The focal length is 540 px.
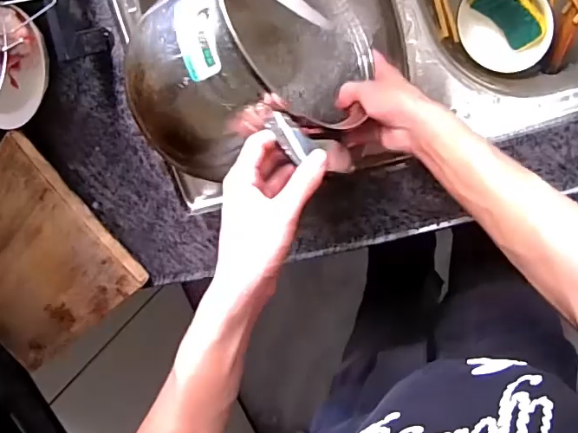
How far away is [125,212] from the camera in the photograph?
705 millimetres

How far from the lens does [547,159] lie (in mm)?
530

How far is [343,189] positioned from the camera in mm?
604

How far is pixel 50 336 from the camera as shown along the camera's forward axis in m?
0.817

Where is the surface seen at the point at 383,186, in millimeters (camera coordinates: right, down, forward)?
(106, -33, 596)

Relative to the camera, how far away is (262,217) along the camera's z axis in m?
0.421

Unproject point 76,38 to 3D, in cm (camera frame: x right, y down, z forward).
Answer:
(-24.3, -19.5, 54.8)

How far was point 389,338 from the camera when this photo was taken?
67.2cm

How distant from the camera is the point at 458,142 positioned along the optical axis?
44.3 centimetres

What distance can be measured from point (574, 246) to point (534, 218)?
0.134 ft

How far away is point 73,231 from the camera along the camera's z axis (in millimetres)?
688

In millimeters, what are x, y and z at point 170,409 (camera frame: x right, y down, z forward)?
(-89, 148, 382)

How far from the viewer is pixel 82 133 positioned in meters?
0.679
